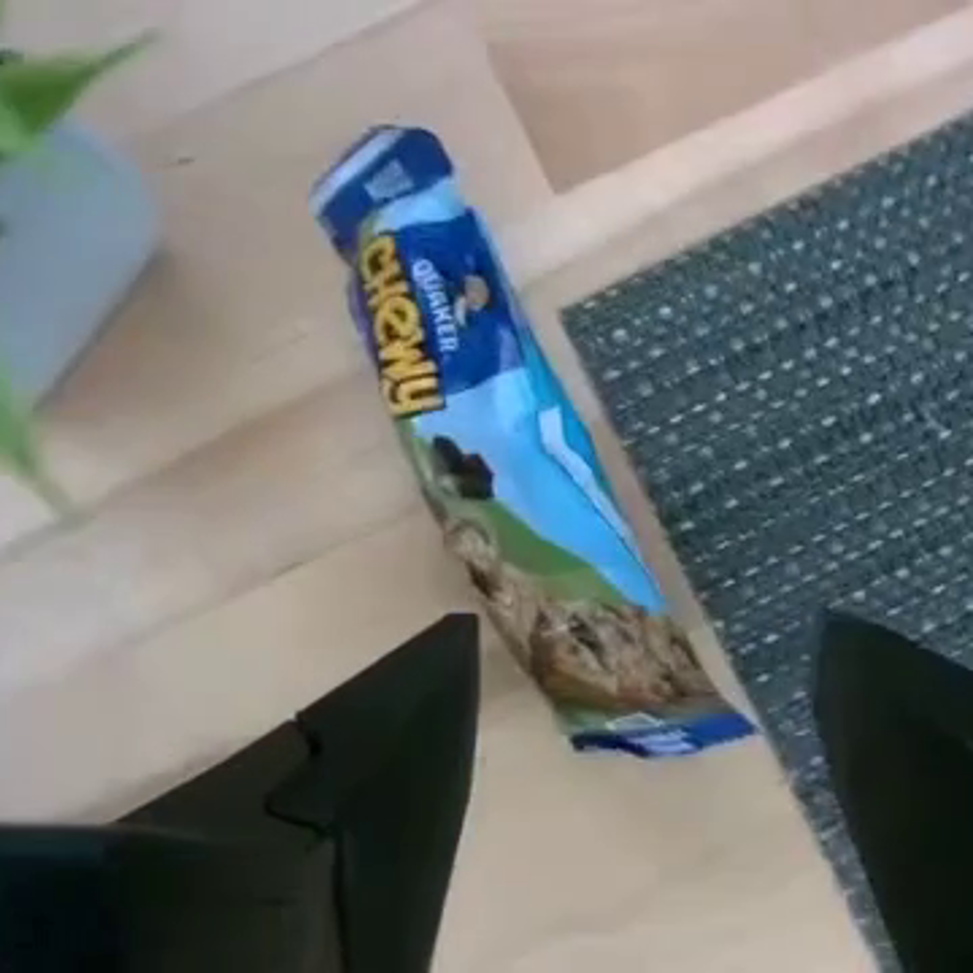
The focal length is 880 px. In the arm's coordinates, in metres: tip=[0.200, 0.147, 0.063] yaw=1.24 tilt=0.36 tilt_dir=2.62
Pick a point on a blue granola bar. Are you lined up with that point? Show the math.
Blue granola bar: at (517, 552)
Going straight down, the gripper lands at: (576, 602)
Offset right in the image ≈ -0.011 m
Offset up in the image ≈ 0.009 m
Image right, in the arm's axes = (cos(yaw), sin(yaw)) = (cos(1.24), sin(1.24)) = (0.325, 0.946)
Image up, in the arm's axes = (-sin(yaw), cos(yaw)) = (-0.946, 0.325)
Move = offset right · image right + offset up · image up = -0.011 · (0.325, 0.946) + 0.009 · (-0.946, 0.325) = (-0.012, -0.007) m
Target = tip + move = (0.200, 0.147) + (-0.012, -0.007) = (0.188, 0.140) m
Length of the move = √((-0.012)² + (-0.007)²) = 0.014 m
Lined up (within 0.02 m)? 0.014 < 0.02, so yes
